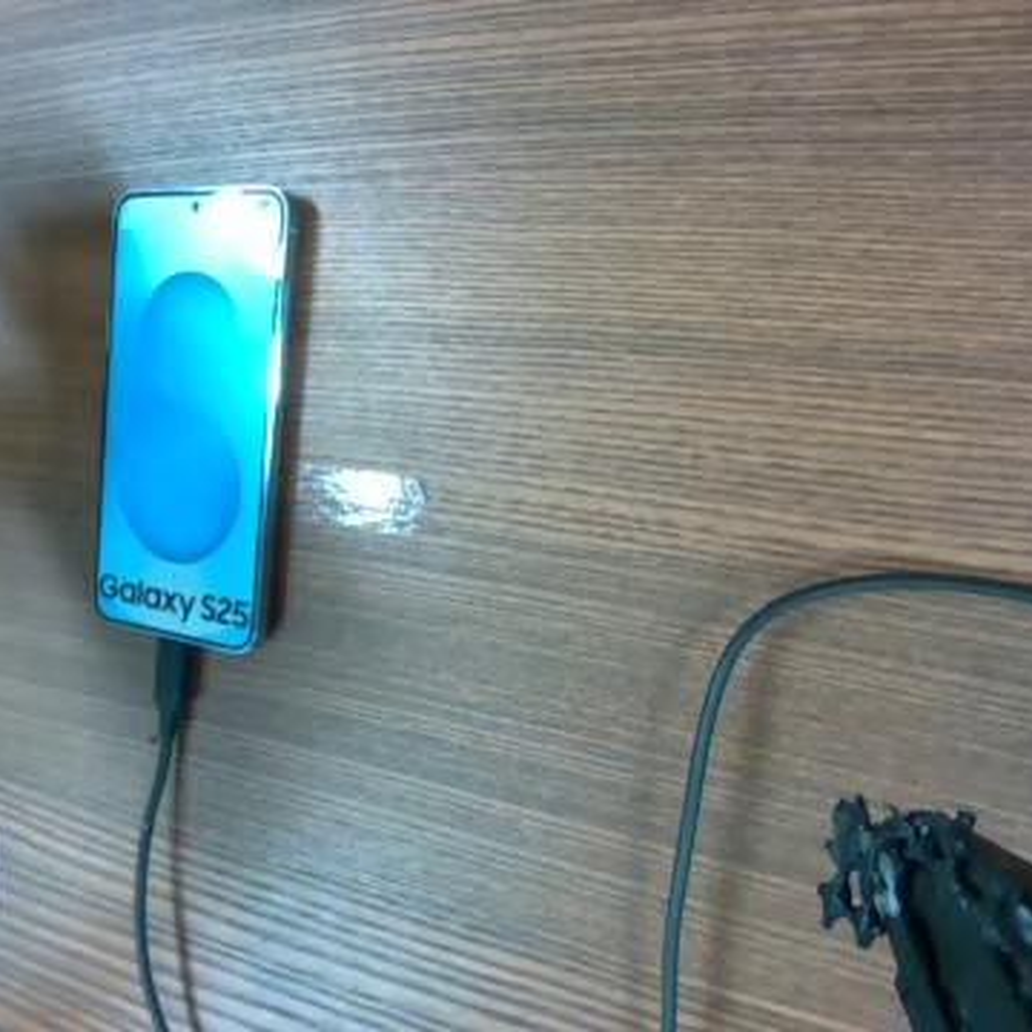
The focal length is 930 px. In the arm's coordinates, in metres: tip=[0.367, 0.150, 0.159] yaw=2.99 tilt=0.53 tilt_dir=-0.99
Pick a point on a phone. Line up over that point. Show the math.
Phone: at (199, 316)
Spot straight below the gripper: (671, 616)
Error right in the picture ≈ -0.148 m
Error up in the picture ≈ 0.088 m
Picture right, in the arm's axes = (cos(yaw), sin(yaw)) = (cos(2.99), sin(2.99)) = (-0.989, 0.151)
Picture up, in the arm's axes = (-sin(yaw), cos(yaw)) = (-0.151, -0.989)
Move = error right × picture right + error up × picture up = -0.148 × (-0.989, 0.151) + 0.088 × (-0.151, -0.989) = (0.133, -0.109) m
New position = tip + move = (0.367, 0.150) + (0.133, -0.109) = (0.500, 0.041) m
Distance to move = √(0.133² + (-0.109)²) = 0.172 m
Already lined up (within 0.02 m)? 0.172 ≥ 0.02, so no
